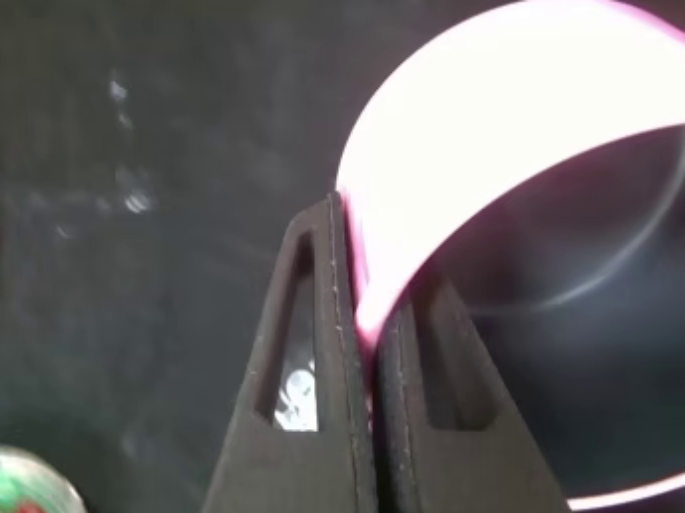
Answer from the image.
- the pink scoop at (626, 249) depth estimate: 126mm
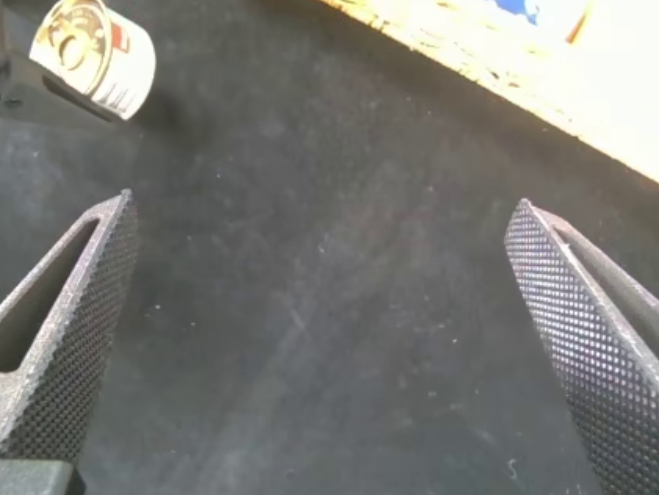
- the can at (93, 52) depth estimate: 253mm
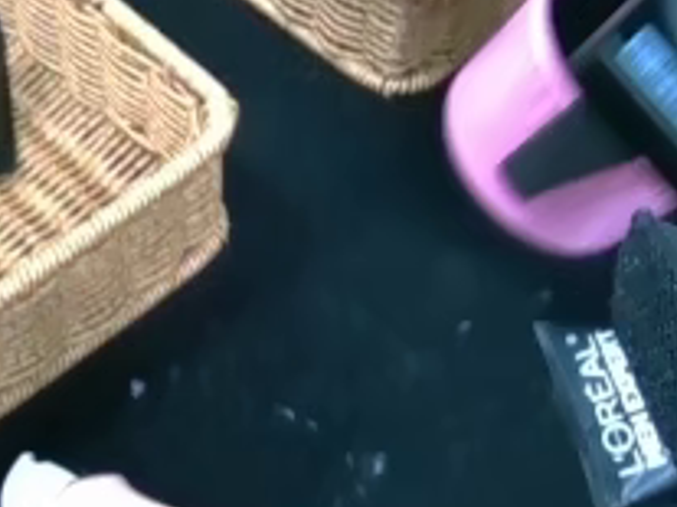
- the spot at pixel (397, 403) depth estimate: 393mm
